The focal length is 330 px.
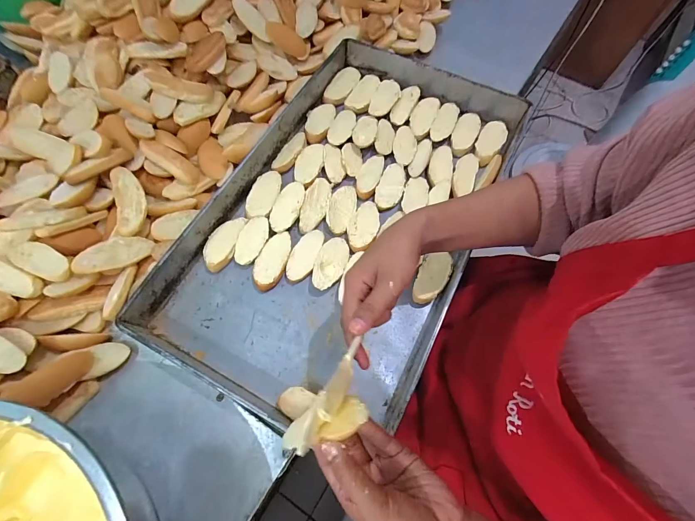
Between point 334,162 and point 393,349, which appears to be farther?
point 334,162

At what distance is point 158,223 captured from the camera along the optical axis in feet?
1.635

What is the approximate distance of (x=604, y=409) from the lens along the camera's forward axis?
22.2 centimetres

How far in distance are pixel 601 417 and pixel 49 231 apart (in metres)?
0.636

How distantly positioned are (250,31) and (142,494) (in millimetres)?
784

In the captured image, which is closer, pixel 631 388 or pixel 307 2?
pixel 631 388

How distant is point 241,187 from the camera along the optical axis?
0.530 meters

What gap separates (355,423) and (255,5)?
2.574 feet

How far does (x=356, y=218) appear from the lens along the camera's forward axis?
0.525 metres

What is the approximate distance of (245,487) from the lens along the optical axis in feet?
1.317

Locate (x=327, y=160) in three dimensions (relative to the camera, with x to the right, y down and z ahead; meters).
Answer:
(-0.034, -0.171, 0.569)

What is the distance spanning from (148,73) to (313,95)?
274 mm

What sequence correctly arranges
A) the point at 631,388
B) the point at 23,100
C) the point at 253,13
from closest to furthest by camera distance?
the point at 631,388
the point at 23,100
the point at 253,13

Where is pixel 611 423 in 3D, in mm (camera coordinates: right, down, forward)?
(171, 106, 216)

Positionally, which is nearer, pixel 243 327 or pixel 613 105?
pixel 243 327

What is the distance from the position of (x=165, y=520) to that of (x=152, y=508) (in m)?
0.021

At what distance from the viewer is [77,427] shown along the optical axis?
41.8 centimetres

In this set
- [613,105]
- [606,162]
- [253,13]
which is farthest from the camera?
[613,105]

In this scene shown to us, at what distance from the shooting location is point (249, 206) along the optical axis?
1.739 ft

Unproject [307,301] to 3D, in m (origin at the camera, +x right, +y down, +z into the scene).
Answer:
(-0.059, 0.061, 0.487)

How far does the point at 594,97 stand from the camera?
59.99 inches

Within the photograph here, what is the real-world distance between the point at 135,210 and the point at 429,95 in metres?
0.543

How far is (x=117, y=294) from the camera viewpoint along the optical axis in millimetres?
453
